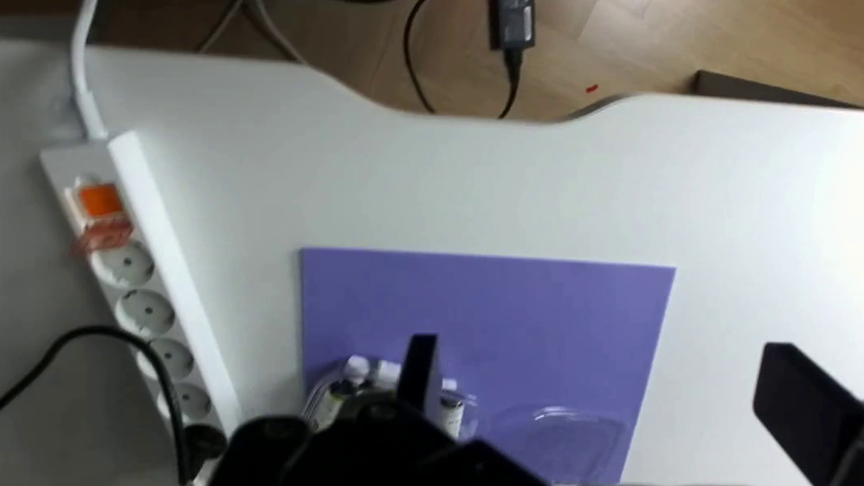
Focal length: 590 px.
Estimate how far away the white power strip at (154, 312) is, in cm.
44.6
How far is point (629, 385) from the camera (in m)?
0.58
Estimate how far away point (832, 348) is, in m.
0.60
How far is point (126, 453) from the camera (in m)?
0.53
